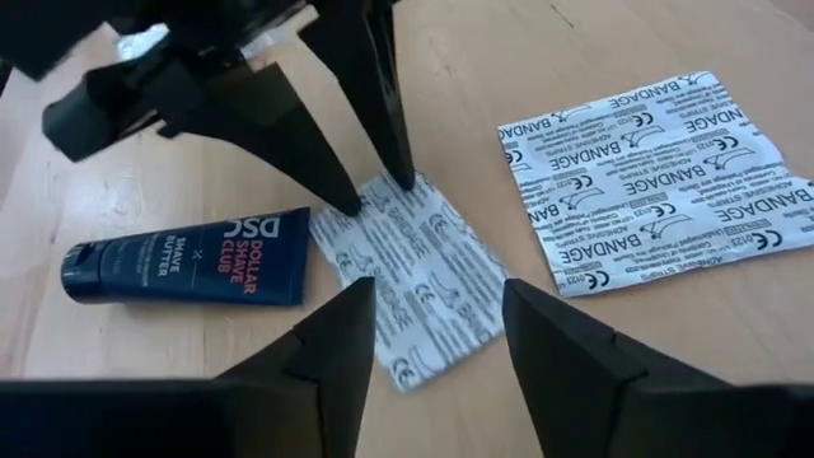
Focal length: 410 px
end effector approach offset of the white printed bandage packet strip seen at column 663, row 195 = 2 in.
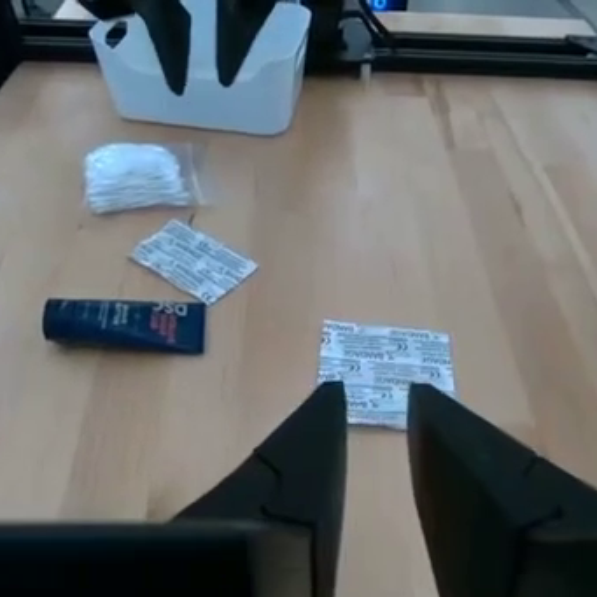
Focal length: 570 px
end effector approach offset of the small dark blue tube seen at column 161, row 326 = 10 in.
